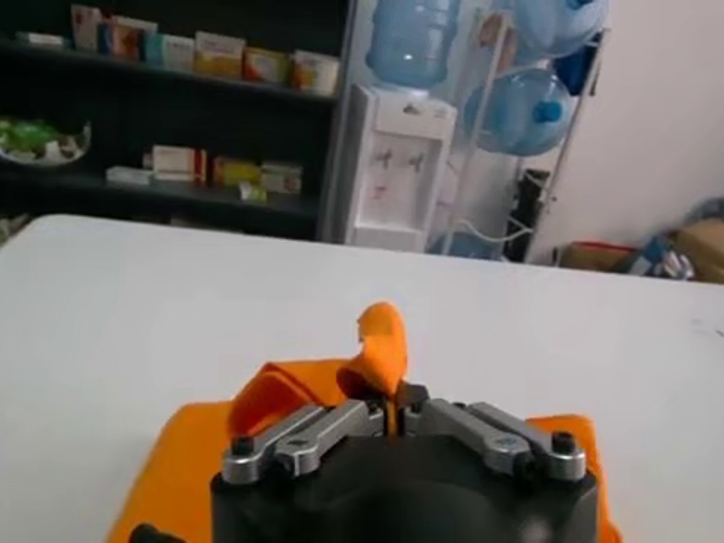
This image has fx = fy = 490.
Input: In this picture, how far from the camera is pixel (555, 152) (metres)? Number only.
Output: 2.00
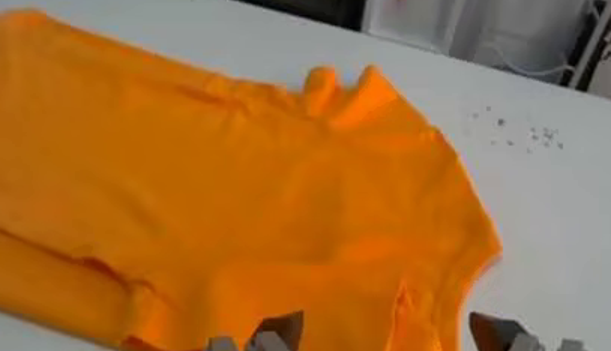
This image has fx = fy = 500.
Input: In this picture, how far from the camera is pixel (284, 185) (metres)? Number only.
Output: 0.42
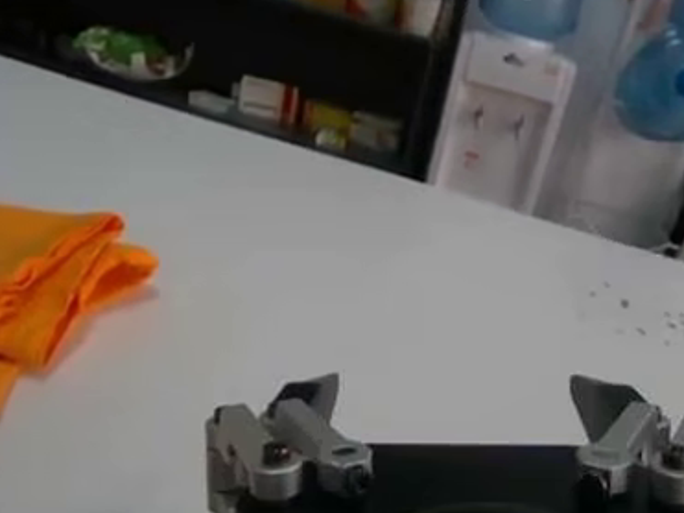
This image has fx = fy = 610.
Input: In this picture, how far from the camera is pixel (530, 50) (metres)? Number only.
Output: 1.44
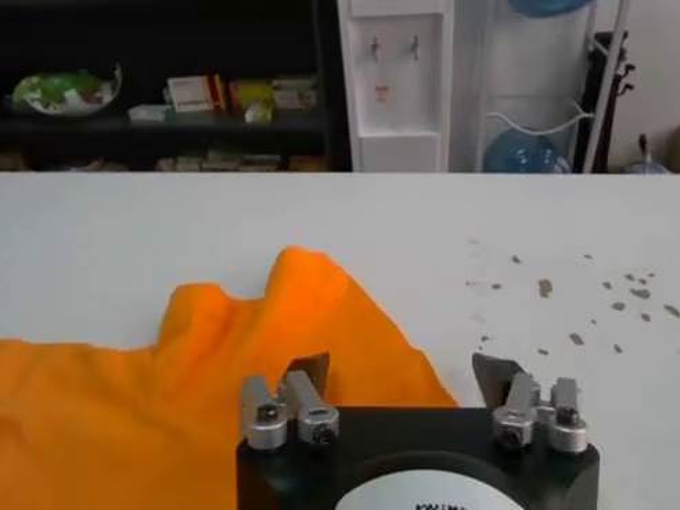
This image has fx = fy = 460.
Input: In this picture, how far from the camera is pixel (321, 22) (metres)? Number only.
Output: 1.30
